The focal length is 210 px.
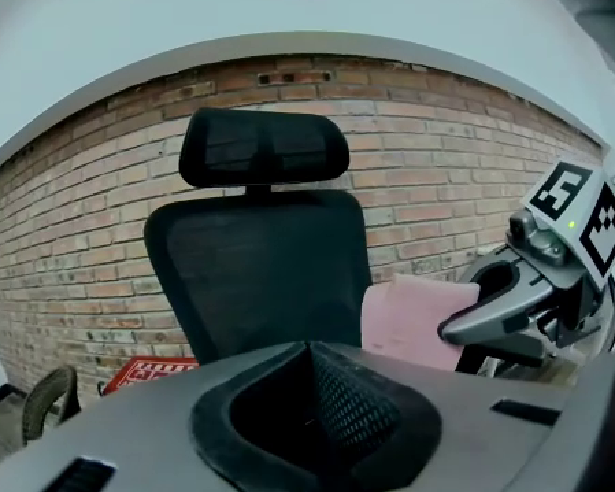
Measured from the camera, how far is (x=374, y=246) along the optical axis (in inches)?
25.92

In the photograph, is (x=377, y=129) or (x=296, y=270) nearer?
(x=296, y=270)

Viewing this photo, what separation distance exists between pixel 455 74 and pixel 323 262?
97.9 cm

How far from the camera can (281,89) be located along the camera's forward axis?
54.7 centimetres

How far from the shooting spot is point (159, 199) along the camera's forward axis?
21.37 inches

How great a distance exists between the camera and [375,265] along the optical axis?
0.668 metres

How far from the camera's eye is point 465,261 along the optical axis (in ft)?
2.392

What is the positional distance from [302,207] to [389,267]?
0.374m

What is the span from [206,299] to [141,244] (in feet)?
1.206

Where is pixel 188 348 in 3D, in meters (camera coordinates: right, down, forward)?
(-0.413, 0.359, 0.617)

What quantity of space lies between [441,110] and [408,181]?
1.153 feet

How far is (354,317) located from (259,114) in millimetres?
556

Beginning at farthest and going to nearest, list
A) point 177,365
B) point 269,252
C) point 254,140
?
1. point 177,365
2. point 269,252
3. point 254,140

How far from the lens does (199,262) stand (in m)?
0.405

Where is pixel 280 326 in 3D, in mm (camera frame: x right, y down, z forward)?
(-64, 189, 460)

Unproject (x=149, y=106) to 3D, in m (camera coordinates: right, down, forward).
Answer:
(-0.510, -0.452, 0.492)

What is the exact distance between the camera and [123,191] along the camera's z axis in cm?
52.1

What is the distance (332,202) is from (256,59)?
0.536 metres

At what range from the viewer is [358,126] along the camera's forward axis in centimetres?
59.7

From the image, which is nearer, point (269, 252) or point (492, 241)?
point (269, 252)

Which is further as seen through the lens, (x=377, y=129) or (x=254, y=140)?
(x=377, y=129)

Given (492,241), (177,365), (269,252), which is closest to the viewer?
(269,252)

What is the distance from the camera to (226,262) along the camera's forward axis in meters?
0.434
